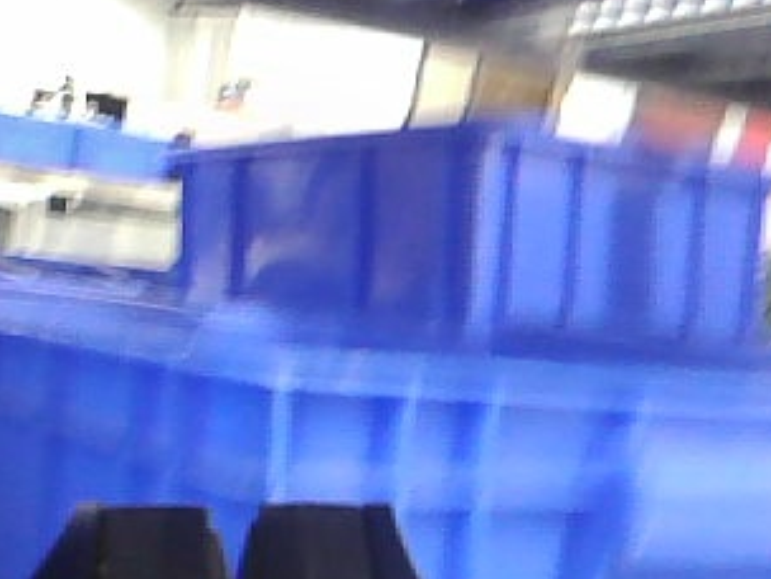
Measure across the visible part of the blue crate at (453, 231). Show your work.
Actual size ≈ 51.4 cm
Edges: (183, 228), (758, 235)
Apparent size = √((758 - 183)² + (235 - 228)²) = 575 px
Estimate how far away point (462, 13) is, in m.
1.228
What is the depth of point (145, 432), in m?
0.333
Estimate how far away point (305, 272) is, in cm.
107.3
